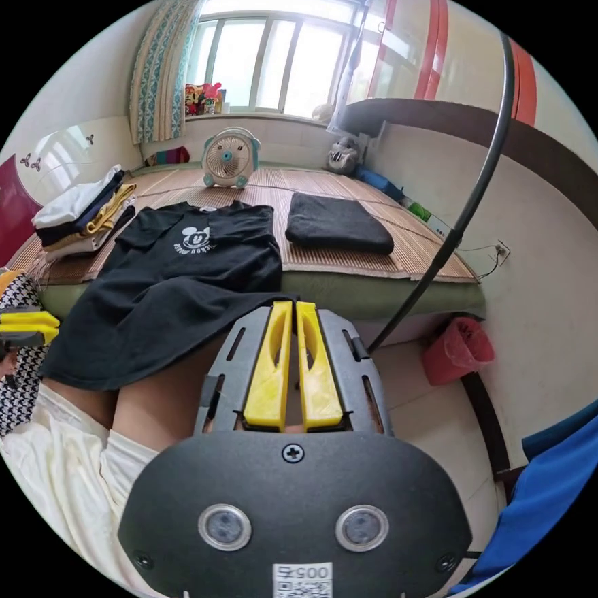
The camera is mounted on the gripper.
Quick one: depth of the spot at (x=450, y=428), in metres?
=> Looks like 0.737 m.
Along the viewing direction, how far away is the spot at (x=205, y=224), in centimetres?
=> 61.8 cm or so.
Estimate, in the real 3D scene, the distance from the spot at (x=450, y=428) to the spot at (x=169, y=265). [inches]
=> Close to 60.8 in.
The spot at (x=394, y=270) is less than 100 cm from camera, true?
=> yes
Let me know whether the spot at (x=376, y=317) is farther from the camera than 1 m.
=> no
